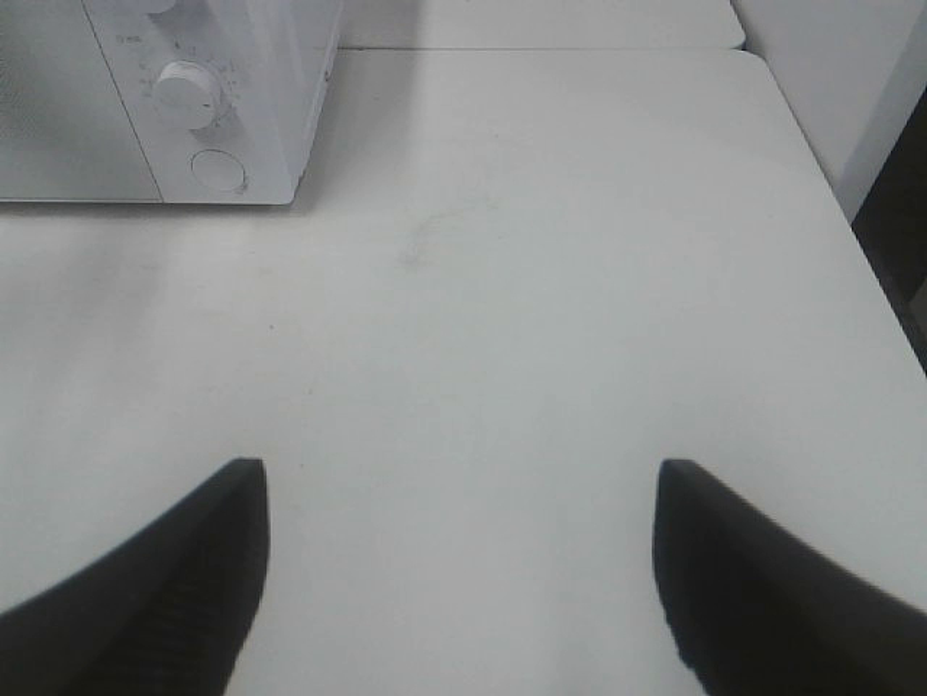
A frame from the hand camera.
Query: How much more must the gripper move forward for its fingers to be level with the round white button near (x=217, y=170) in inches?
Result: 15.7
Query: Where does the microwave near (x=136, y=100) sit laterally compared with the fingertips in inches?
Result: left by 7.7
Query: How much reach is still needed along the approach axis to get level with the microwave in inches?
Result: 14.8
Query: Up or down in the image to point at the microwave?
Result: up
Query: Would you say the round white button near (x=217, y=170) is left or right of the gripper?
Result: left
